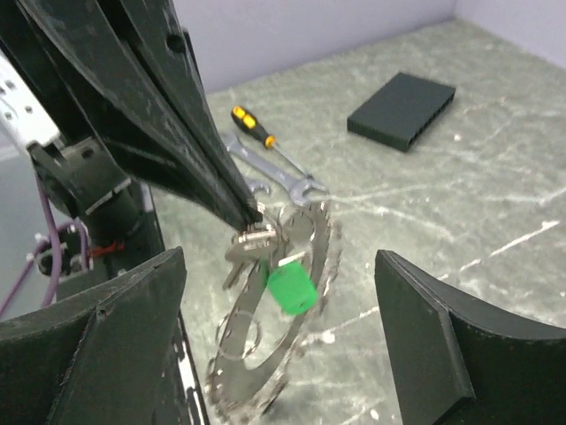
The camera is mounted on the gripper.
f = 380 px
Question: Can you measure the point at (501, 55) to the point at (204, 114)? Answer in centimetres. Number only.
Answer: 72.0

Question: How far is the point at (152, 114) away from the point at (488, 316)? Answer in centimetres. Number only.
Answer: 13.2

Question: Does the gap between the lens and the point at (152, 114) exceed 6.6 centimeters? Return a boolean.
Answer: true

